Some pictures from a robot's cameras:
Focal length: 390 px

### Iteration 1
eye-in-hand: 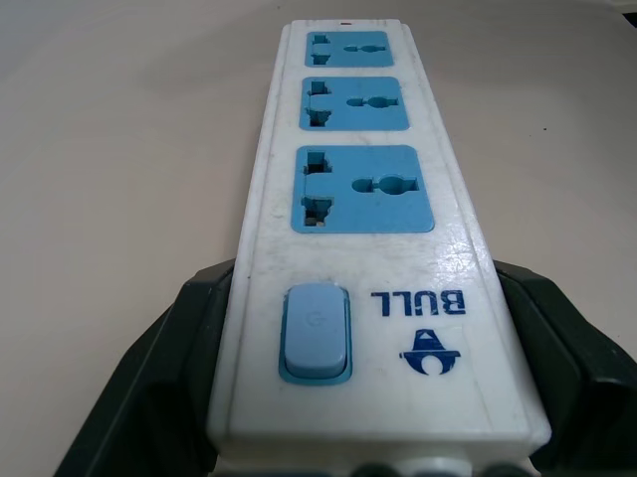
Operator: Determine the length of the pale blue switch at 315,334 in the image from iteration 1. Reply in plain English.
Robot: Along its longest axis, the pale blue switch at 315,334 in the image from iteration 1 measures 1.8 cm.

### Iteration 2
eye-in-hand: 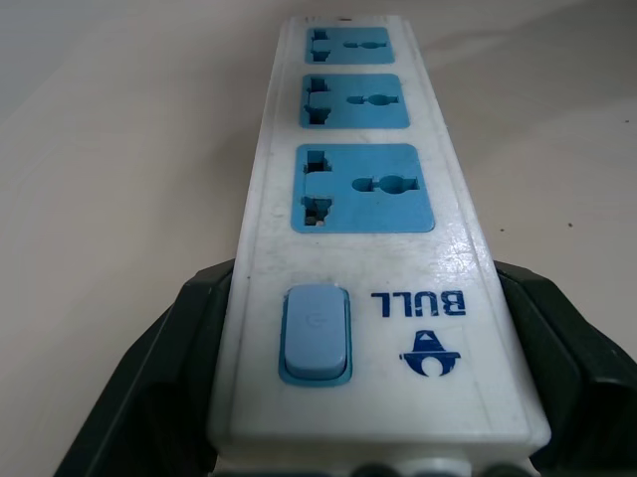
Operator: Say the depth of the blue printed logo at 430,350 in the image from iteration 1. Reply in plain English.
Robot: Relative to the camera, the blue printed logo at 430,350 in the image from iteration 1 sits at a depth of 7.0 cm.
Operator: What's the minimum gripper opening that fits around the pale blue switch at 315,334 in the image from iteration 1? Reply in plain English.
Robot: The breadth of the pale blue switch at 315,334 in the image from iteration 1 is about 1.3 cm.
